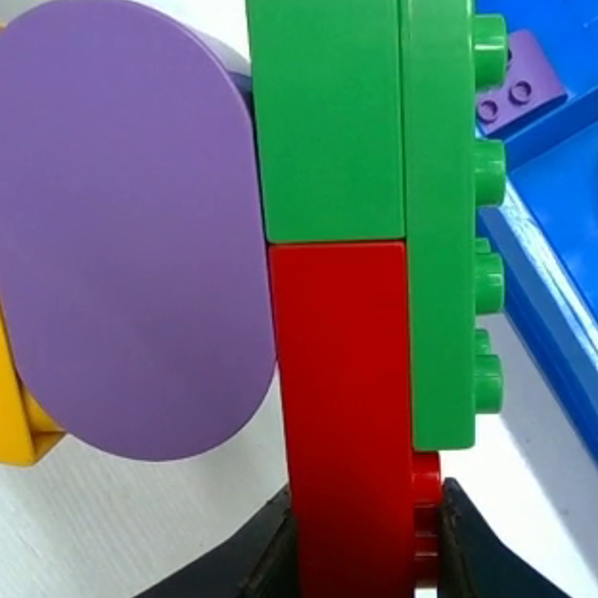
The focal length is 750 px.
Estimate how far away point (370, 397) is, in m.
0.112
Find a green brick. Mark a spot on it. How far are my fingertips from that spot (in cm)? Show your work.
Where the fingertips would meet: at (375, 495), depth ≈ 14.9 cm
Green brick: at (322, 41), depth ≈ 9.7 cm
Ahead = object depth − fingertip depth = 9.7 − 14.9 = -5.2 cm
Right of the fingertips ≈ -0.5 cm
Down from the fingertips ≈ -6.5 cm
Total distance = √(ahead² + right² + down²) = √((-5.2)² + (-0.5)² + (-6.5)²) = 8.3 cm
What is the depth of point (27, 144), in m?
0.100
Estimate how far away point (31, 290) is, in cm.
10.6
